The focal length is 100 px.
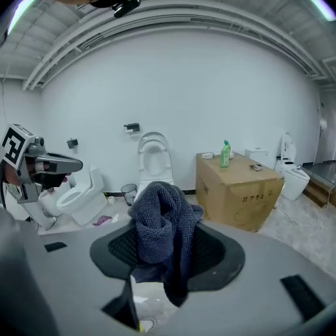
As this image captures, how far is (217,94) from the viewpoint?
3.213 ft

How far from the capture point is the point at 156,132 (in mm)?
1014

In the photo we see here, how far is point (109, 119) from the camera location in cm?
115.1

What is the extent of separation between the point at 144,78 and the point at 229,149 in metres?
1.260

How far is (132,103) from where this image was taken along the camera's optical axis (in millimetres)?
1073

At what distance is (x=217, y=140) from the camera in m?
1.187

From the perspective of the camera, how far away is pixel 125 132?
120.9 cm

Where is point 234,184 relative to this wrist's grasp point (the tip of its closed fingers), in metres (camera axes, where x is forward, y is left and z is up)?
(0.423, -0.409, -0.043)

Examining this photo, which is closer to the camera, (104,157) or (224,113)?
(224,113)

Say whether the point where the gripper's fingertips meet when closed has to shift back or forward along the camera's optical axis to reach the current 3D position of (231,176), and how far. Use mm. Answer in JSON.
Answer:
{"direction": "forward", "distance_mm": 516}

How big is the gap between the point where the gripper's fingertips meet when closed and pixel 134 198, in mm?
1388

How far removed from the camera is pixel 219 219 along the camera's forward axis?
0.633 metres

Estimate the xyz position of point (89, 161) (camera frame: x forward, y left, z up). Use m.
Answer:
(1.377, 1.285, 0.115)

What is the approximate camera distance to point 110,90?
1.004 meters

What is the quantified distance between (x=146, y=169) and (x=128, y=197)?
57.9 centimetres

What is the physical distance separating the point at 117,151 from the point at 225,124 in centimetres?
148.8

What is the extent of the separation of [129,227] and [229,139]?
1.454 metres

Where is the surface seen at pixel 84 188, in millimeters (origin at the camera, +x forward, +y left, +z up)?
(1070, 1108, -272)

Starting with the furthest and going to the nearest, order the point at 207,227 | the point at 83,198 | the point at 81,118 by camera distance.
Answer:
1. the point at 81,118
2. the point at 83,198
3. the point at 207,227

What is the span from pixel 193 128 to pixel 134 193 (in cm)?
118.8

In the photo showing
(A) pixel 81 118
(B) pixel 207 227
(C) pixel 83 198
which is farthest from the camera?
(A) pixel 81 118

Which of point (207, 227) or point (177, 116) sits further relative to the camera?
point (177, 116)

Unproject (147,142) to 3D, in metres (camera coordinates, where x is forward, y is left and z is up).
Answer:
(0.997, 0.214, 0.262)

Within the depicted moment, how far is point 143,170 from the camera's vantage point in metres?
1.049

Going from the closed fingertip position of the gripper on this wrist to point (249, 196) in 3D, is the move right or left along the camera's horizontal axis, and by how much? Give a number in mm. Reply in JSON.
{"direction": "right", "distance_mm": 538}

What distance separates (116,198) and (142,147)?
3.650ft

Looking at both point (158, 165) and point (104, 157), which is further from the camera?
point (104, 157)
